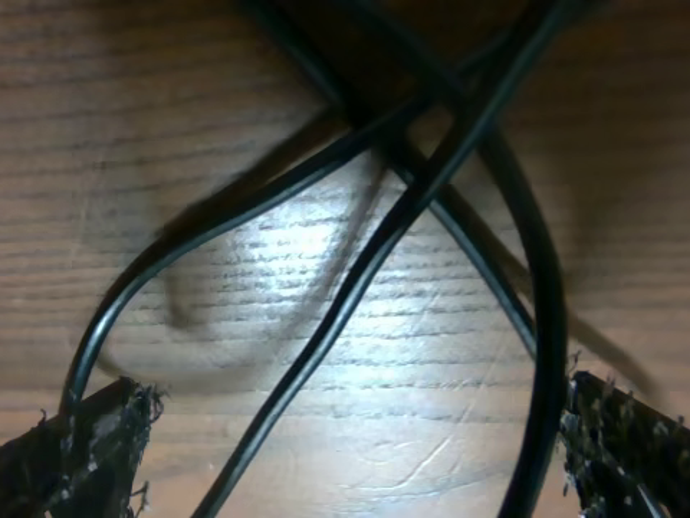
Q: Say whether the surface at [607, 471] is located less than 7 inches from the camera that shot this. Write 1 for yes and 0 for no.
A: 1
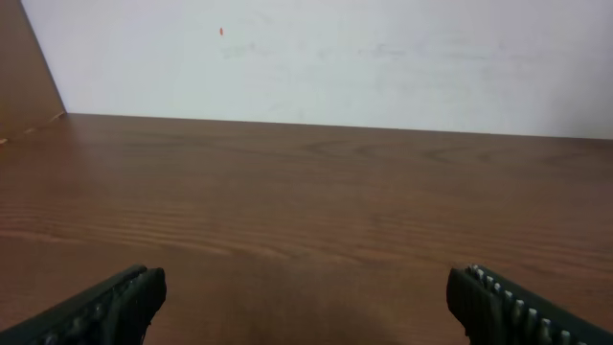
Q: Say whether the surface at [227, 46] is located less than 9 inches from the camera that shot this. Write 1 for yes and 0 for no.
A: 0
